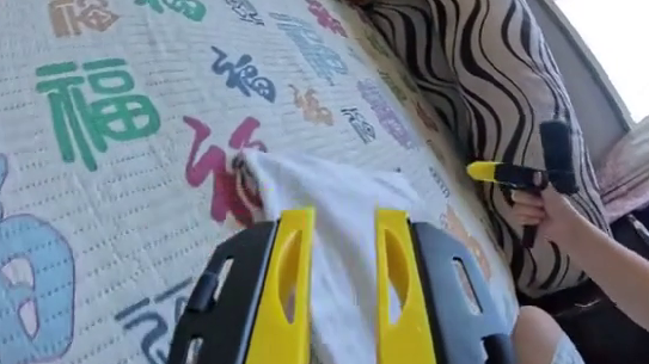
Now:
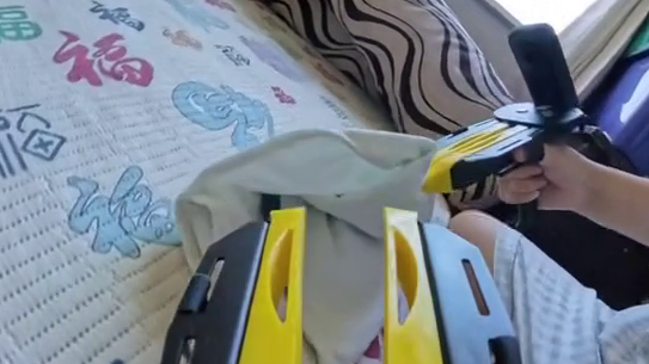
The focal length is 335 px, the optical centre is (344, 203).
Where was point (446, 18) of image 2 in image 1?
[558, 90]
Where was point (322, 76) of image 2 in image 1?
[421, 122]
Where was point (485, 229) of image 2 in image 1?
[549, 339]
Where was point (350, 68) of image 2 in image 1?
[446, 109]
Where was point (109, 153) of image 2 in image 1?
hidden
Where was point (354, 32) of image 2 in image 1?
[465, 85]
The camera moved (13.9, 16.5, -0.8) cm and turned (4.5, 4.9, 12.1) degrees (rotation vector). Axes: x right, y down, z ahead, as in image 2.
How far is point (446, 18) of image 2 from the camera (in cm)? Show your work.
Match in image 1: (558, 90)
Lens distortion: too large to triangulate
Depth ≈ 79.5 cm
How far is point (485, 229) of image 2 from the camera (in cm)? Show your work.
Match in image 1: (549, 339)
Lens distortion: too large to triangulate
Depth ≈ 53.9 cm
